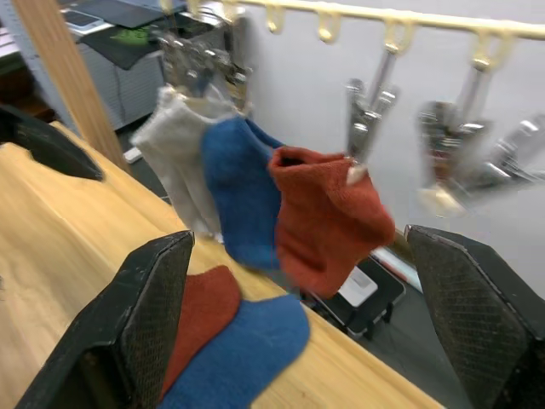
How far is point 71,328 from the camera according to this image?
6.3 cm

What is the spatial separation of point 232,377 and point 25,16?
0.48 m

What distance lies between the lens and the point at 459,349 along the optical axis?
0.247ft

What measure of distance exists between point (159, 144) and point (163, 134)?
1.2 cm

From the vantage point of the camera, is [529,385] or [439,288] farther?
[439,288]

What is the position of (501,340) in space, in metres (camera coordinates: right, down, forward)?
(0.043, 0.026, 0.064)

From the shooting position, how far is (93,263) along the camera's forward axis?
1.258 ft

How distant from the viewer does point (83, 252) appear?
394 mm

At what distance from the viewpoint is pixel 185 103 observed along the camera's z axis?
11.08 inches

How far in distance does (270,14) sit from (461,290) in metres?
0.21

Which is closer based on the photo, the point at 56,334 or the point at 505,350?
the point at 505,350

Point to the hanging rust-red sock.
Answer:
(328, 218)

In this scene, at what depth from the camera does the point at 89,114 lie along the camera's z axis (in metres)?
0.52

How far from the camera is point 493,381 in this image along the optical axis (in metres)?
0.07

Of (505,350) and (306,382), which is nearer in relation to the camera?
(505,350)

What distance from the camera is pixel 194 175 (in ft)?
1.09

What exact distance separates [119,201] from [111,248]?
0.08 meters

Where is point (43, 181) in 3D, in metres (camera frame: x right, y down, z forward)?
(-0.331, -0.030, 0.475)
